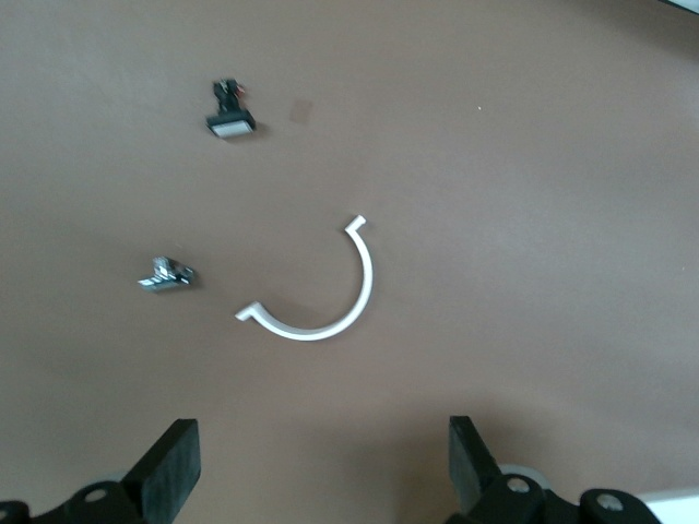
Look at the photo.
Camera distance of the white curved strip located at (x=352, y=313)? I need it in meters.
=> 0.519
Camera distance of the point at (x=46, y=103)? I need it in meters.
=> 0.513
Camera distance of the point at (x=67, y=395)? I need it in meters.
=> 0.547
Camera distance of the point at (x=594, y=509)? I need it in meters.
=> 0.093
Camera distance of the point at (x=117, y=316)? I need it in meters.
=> 0.537
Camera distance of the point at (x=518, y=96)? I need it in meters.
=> 0.509
